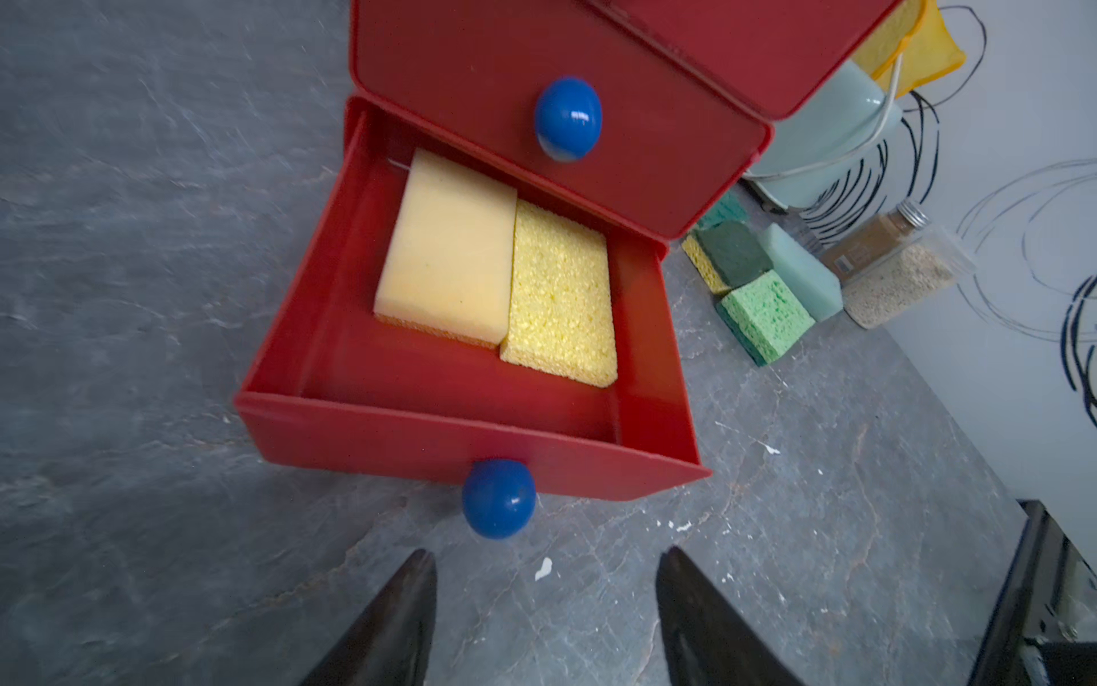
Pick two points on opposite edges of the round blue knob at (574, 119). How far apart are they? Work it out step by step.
Physical span ≈ 2.9 cm
Edge pixels: (535, 119), (601, 119)
Span in the image = 601 - 535 = 66 px
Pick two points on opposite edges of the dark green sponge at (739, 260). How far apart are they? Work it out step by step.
Physical span ≈ 6.8 cm
Edge pixels: (718, 225), (752, 280)
Span in the image = √((752 - 718)² + (280 - 225)²) = 65 px
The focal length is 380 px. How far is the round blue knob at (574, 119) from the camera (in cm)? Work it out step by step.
Depth = focal length · physical span / span in the image = 380 · 2.9 / 66 = 16.7 cm
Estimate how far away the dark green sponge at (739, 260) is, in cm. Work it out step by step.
Depth = focal length · physical span / span in the image = 380 · 6.8 / 65 = 39.8 cm
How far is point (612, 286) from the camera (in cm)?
28.5
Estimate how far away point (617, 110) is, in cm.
17.9
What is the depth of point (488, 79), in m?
0.171
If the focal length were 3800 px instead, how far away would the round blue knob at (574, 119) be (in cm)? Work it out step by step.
Depth = focal length · physical span / span in the image = 3800 · 2.9 / 66 = 167.0 cm
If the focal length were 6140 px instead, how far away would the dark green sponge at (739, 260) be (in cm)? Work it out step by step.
Depth = focal length · physical span / span in the image = 6140 · 6.8 / 65 = 642.3 cm
